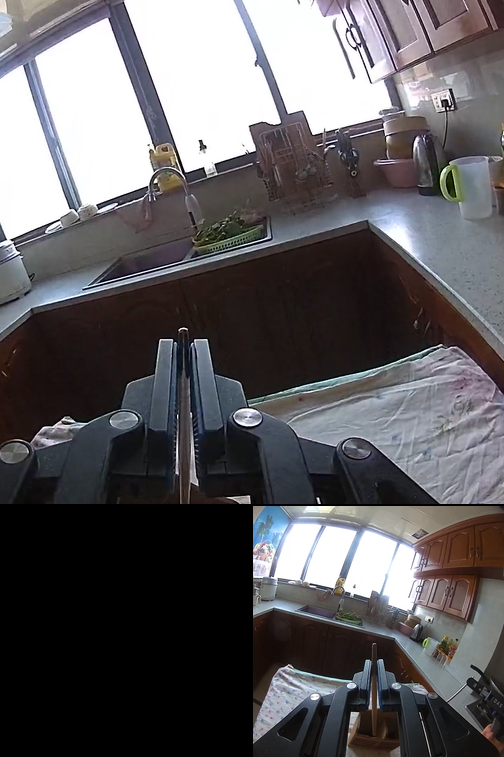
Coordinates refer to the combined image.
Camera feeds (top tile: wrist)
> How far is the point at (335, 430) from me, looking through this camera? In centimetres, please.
45.5
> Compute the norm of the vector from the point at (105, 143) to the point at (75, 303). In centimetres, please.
103.6
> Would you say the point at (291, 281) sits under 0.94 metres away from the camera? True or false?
false
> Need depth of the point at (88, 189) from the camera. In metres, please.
1.972
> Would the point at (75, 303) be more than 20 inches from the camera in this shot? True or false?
true
